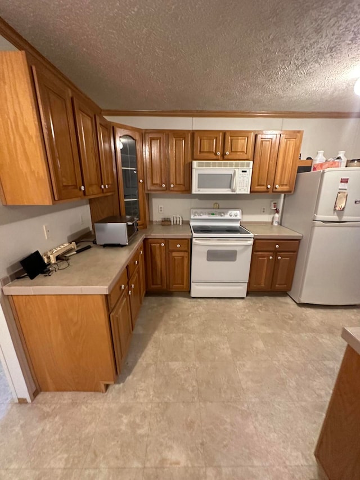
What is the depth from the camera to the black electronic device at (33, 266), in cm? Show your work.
Edge pixels: (30, 253), (43, 274)
Physical span across the view ≈ 16.6 cm
Apparent span = sqrt((43 - 30)^2 + (274 - 253)^2) = 25 px
Focal length ≈ 190 px
Depth = focal length * physical span / apparent span = 190 * 16.6 / 25 = 126.2 cm
